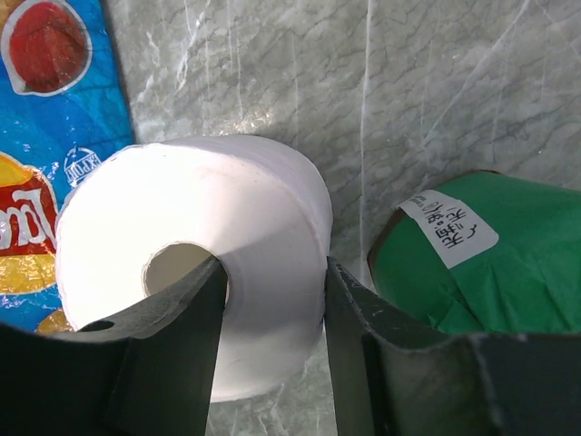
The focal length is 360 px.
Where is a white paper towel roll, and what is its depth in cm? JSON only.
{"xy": [242, 199], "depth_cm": 12.3}
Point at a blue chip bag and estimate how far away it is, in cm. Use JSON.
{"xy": [64, 109], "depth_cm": 20.6}
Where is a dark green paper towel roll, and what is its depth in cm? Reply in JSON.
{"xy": [521, 285], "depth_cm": 11.3}
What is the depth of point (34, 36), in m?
0.20
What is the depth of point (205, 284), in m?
0.11
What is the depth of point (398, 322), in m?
0.08
